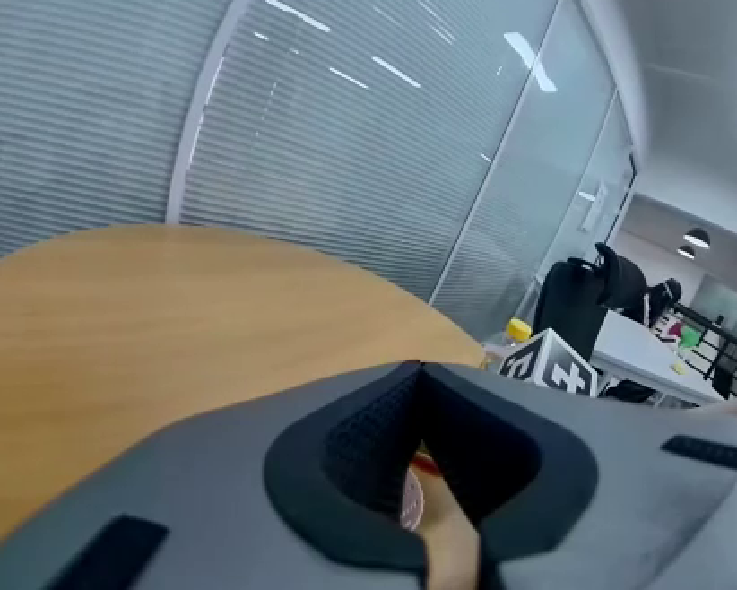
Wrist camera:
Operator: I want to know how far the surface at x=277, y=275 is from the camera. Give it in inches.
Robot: 24.6 in
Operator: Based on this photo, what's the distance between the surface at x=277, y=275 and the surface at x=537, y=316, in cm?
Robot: 62.4 cm
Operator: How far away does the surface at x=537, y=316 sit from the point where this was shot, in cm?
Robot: 58.9 cm
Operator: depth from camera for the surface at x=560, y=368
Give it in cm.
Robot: 17.3 cm
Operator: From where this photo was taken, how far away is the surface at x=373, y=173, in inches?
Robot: 32.7 in
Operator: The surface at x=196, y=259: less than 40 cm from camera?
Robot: no
